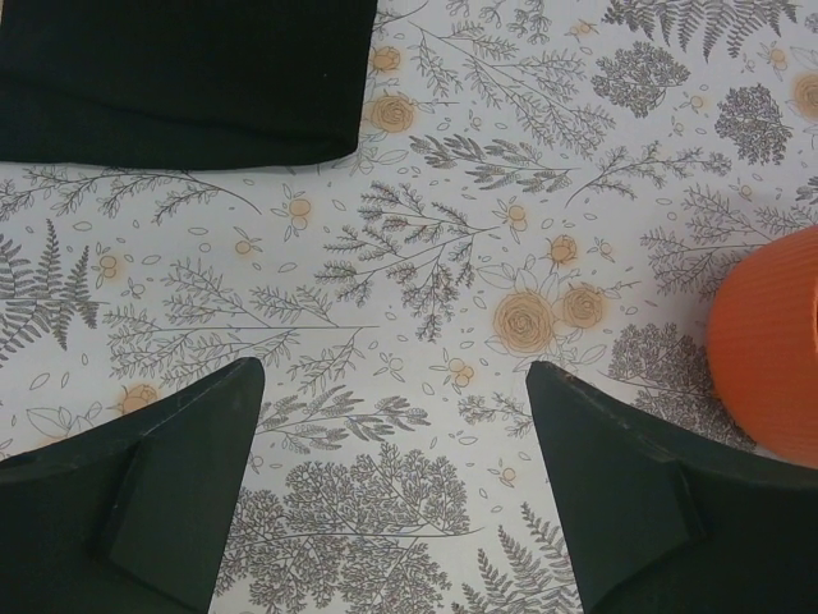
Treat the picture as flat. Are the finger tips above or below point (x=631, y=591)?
above

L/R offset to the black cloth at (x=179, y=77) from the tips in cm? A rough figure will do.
left: 13 centimeters

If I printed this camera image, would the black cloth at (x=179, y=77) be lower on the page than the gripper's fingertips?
no

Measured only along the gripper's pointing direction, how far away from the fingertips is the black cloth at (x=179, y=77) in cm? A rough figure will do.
22 centimeters

